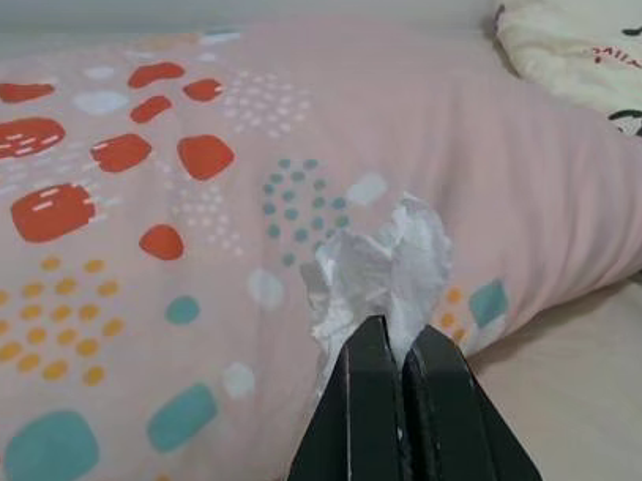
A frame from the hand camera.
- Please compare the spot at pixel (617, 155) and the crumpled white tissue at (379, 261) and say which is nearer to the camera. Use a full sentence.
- From the camera's viewpoint, the closer of the spot at pixel (617, 155) and the crumpled white tissue at (379, 261) is the crumpled white tissue at (379, 261).
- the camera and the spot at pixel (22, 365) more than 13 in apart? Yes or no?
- no
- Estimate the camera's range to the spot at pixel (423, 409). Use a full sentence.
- Measured from the camera, the spot at pixel (423, 409) is 7.9 cm away.
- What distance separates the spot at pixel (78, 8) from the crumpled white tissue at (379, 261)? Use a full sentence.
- The straight-line distance between the spot at pixel (78, 8) and the crumpled white tissue at (379, 261) is 89.5 cm.
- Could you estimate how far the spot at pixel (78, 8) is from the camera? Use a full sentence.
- Seen from the camera, the spot at pixel (78, 8) lies at a depth of 87.9 cm.
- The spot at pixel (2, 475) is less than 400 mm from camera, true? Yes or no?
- yes
